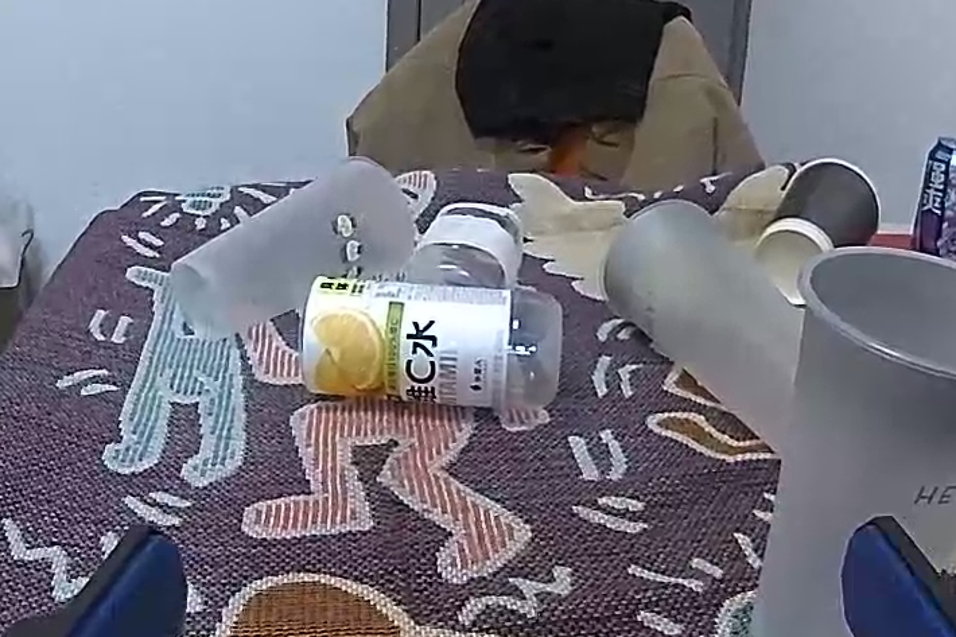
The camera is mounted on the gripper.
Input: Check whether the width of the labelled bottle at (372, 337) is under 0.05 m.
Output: No
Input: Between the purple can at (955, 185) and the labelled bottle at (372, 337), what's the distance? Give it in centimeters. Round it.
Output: About 55 cm apart.
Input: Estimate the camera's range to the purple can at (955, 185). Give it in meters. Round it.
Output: 0.67 m or so.
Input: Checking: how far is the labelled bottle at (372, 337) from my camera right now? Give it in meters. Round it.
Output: 0.41 m, roughly.
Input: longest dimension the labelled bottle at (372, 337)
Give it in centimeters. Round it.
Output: I'd say 13 cm.
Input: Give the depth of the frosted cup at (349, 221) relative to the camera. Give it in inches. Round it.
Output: Approximately 21 in.
